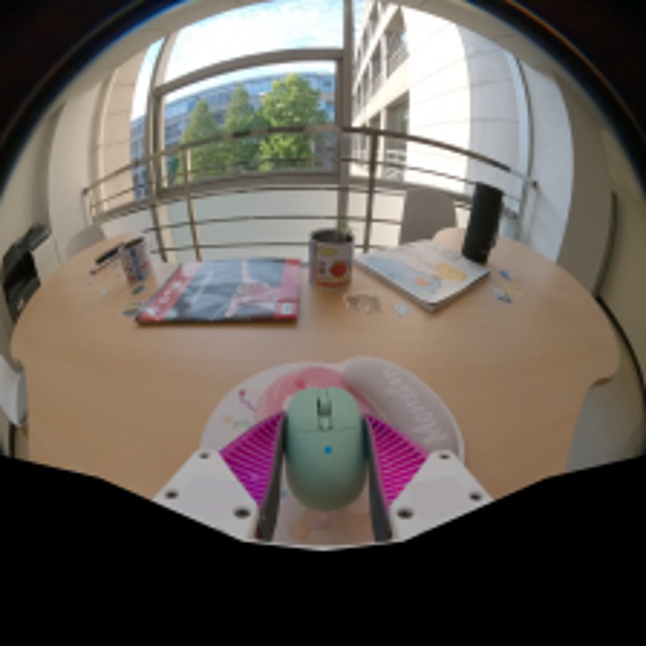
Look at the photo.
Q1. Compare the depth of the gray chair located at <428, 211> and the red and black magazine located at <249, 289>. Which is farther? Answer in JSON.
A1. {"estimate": "gray chair"}

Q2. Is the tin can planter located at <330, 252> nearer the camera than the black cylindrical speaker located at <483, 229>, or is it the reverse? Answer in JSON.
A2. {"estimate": "tin can planter"}

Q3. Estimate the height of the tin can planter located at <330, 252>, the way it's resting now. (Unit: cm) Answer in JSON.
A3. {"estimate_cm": 8}

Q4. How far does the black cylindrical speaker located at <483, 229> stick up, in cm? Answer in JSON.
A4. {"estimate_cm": 19}

